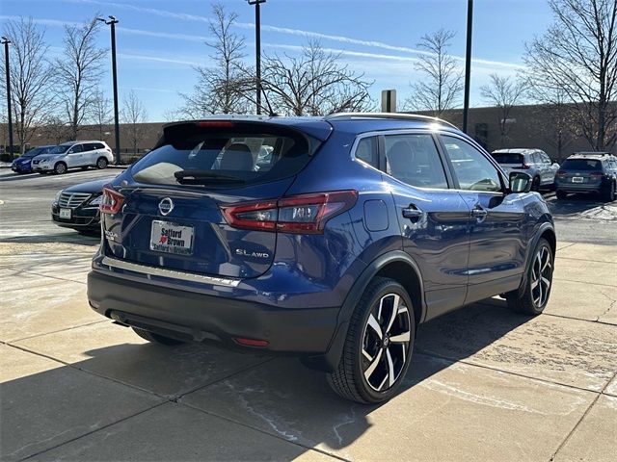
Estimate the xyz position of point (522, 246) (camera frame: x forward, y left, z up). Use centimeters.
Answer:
(541, -192, -14)

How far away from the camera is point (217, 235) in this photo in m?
3.30

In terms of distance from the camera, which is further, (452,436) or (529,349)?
(529,349)

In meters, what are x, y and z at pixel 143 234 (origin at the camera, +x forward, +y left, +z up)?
(3.62, 0.99, -0.02)

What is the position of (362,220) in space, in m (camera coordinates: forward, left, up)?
(3.46, -0.31, 0.06)

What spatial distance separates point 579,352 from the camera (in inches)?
188

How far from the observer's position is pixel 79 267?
7.73m

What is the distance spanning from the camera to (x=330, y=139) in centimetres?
357

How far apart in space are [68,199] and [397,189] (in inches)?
299

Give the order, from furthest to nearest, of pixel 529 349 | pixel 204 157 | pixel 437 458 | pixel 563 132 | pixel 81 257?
pixel 563 132 → pixel 81 257 → pixel 529 349 → pixel 204 157 → pixel 437 458

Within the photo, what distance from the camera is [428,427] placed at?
3418mm

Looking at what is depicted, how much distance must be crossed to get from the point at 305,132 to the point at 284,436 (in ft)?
5.63

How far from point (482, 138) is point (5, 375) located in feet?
150

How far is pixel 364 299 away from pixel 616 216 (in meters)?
14.9

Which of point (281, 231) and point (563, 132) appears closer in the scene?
point (281, 231)

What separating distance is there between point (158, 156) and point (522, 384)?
2.89 meters

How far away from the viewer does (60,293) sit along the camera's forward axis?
6289 mm

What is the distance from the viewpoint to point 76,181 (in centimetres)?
2944

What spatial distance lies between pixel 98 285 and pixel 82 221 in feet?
21.4

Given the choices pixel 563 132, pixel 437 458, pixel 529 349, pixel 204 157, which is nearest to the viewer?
pixel 437 458

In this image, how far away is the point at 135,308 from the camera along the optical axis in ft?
11.6

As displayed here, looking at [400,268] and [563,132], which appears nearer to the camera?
[400,268]

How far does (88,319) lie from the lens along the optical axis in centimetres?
540
